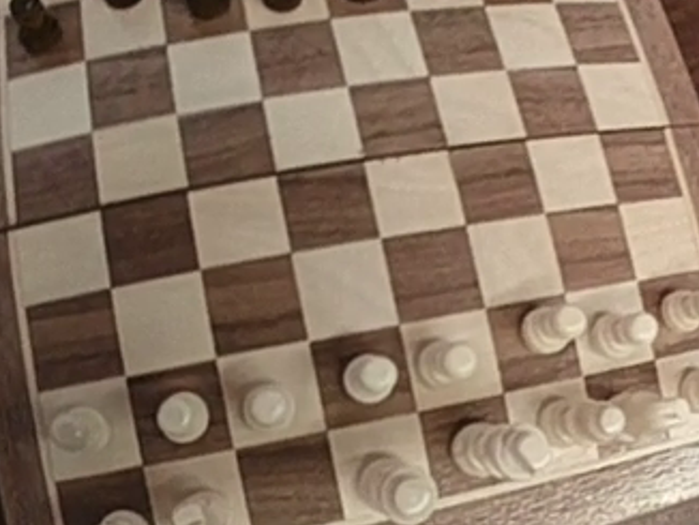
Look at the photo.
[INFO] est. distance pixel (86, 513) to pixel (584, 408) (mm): 162
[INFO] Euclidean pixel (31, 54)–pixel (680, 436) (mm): 279
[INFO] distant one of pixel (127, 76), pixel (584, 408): pixel (127, 76)
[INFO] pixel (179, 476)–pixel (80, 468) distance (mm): 33
